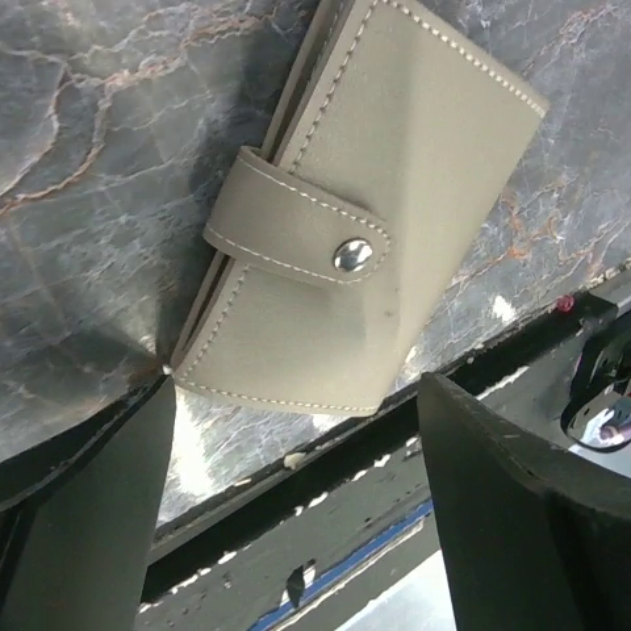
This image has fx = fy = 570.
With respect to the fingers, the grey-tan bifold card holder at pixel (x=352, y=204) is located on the right.
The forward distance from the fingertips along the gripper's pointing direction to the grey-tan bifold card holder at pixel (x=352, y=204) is 2.2 cm.
